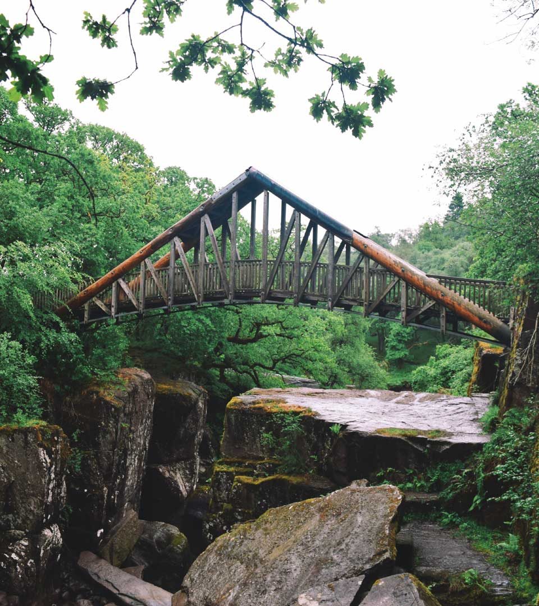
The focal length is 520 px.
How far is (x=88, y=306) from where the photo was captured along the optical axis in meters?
17.2

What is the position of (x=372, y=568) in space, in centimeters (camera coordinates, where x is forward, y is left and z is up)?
(589, -116, -299)

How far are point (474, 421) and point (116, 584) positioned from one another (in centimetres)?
908

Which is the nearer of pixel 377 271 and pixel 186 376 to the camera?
pixel 377 271

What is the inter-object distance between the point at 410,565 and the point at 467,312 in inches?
252

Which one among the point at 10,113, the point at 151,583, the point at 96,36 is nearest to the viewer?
the point at 96,36

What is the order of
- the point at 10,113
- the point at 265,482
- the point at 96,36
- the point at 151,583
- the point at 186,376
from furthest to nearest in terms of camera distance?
the point at 186,376 → the point at 10,113 → the point at 151,583 → the point at 265,482 → the point at 96,36

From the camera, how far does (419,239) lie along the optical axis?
5725cm

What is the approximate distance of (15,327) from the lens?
45.3 feet

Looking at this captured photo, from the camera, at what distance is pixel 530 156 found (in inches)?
382

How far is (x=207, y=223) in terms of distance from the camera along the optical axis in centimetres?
1636

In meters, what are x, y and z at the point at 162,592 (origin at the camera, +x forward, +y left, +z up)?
(12.35, 2.53, -6.84)

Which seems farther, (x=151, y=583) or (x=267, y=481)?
(x=151, y=583)

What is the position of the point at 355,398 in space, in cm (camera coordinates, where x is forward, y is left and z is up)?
(1402, -231, -257)

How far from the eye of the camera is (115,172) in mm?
21719

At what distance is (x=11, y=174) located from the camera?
650 inches

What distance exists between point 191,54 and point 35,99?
5.66ft

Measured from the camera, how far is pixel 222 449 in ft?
38.5

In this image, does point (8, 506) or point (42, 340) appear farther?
point (42, 340)

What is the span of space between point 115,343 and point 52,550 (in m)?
7.03

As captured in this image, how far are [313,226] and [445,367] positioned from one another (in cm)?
952

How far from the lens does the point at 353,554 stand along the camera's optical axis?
20.3 feet

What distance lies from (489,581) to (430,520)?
2562 millimetres
